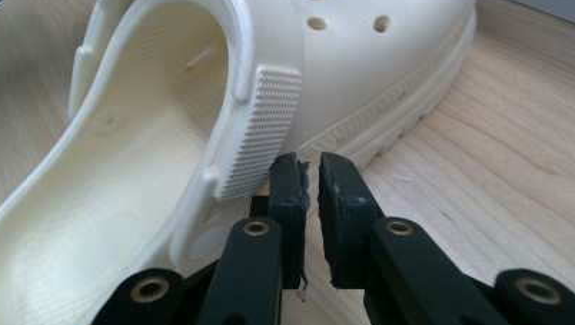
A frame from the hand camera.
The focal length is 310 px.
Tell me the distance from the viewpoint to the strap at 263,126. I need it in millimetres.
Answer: 79
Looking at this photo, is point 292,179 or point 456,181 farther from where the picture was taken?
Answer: point 456,181
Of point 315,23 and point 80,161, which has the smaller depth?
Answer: point 315,23
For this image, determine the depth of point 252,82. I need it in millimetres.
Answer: 71
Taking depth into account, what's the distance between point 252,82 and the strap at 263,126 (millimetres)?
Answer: 12
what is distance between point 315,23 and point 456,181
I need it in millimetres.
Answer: 100
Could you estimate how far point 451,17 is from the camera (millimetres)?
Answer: 137
